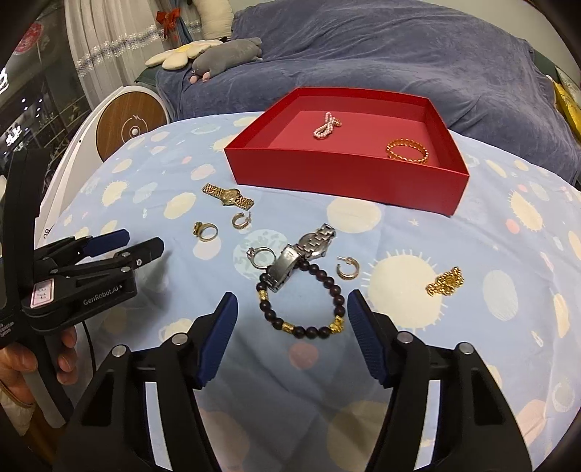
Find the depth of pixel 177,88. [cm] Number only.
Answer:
92
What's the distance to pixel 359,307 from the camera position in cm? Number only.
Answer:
10
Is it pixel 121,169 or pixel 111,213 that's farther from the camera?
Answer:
pixel 121,169
